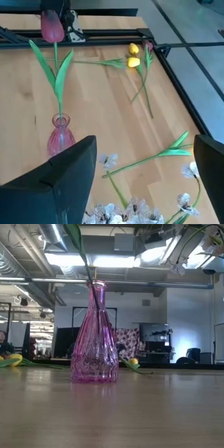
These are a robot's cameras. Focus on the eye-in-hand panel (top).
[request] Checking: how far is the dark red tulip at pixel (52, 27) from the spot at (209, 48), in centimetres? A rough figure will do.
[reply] 264 centimetres or so.
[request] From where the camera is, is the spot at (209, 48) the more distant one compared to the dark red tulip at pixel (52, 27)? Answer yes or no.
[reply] Yes.
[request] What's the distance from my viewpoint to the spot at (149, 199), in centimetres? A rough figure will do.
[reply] Roughly 50 centimetres.
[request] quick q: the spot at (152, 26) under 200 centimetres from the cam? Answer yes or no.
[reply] No.
